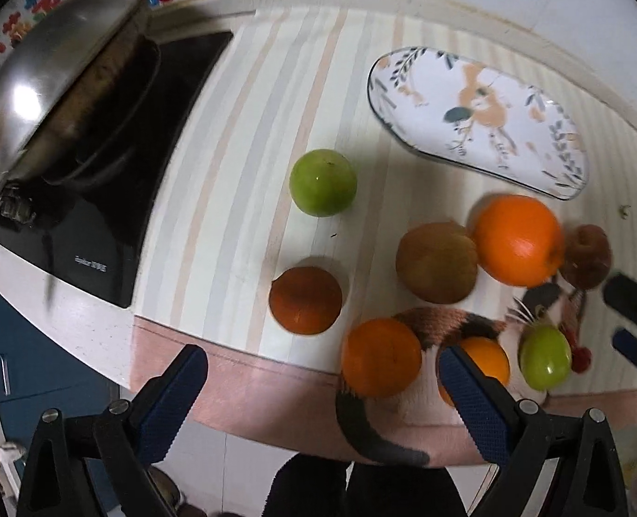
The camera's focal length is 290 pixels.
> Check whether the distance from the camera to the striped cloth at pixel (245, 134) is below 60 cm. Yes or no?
yes
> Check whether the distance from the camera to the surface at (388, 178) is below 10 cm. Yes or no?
no
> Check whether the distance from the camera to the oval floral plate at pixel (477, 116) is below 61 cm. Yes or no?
yes
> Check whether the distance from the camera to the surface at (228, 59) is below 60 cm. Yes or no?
yes
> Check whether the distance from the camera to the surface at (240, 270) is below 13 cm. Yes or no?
no
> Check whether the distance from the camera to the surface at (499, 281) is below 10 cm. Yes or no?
no
